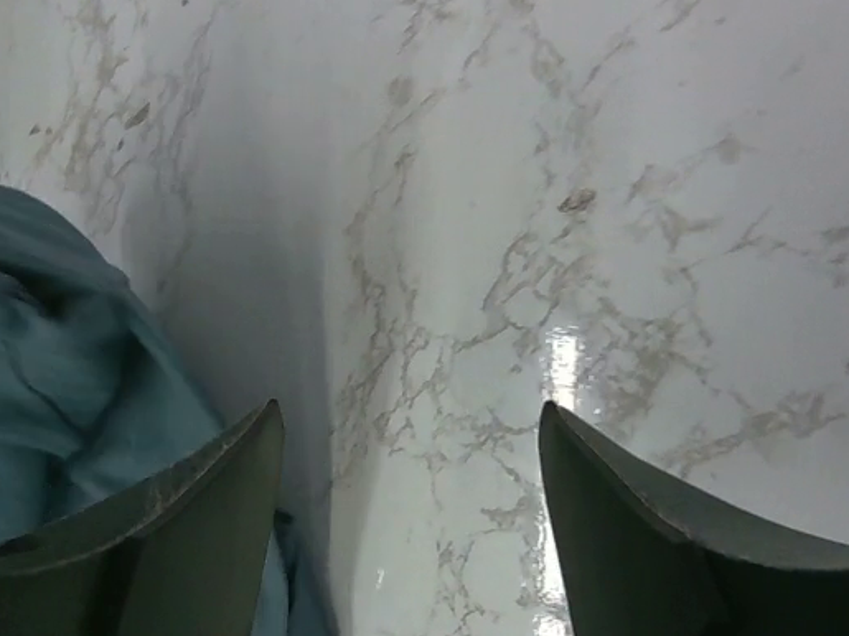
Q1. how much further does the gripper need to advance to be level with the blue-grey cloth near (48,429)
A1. 58 millimeters.

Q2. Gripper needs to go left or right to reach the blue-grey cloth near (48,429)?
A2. Left.

